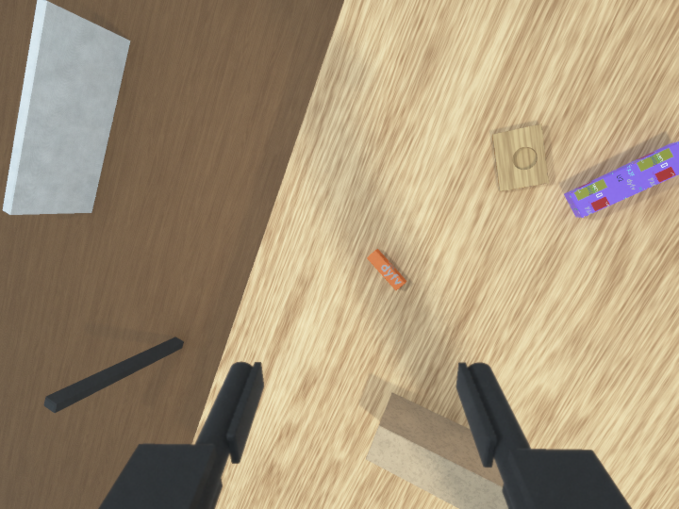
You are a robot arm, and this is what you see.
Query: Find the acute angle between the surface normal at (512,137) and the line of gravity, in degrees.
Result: 0
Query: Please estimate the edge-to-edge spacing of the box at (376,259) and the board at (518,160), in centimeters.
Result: 14.8
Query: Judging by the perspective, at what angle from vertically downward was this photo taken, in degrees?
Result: 19
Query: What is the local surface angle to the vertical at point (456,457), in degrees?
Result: 0
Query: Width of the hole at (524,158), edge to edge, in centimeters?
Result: 2.4
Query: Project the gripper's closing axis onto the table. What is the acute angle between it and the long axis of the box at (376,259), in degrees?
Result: 47
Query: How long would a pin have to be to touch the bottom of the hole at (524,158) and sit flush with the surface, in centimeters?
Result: 0.6
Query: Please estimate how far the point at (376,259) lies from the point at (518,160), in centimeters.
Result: 19.2
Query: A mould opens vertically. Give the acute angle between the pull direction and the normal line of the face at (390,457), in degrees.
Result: 0
